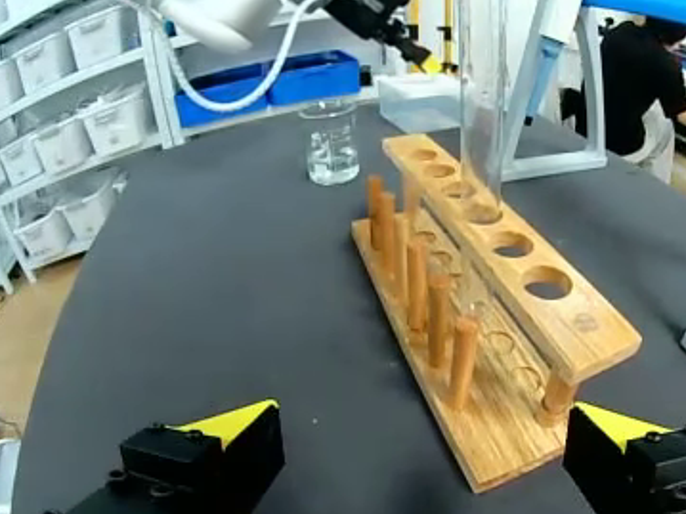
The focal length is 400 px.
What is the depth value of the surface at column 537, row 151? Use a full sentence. The depth of the surface at column 537, row 151 is 46.9 cm.
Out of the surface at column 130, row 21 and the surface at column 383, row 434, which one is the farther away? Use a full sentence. Of the surface at column 130, row 21 and the surface at column 383, row 434, the one sitting further away is the surface at column 130, row 21.
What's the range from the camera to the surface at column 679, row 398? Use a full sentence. Looking through the camera, the surface at column 679, row 398 is about 16.5 cm away.
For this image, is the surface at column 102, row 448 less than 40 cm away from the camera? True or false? true
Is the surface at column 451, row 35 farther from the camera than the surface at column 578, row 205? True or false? true
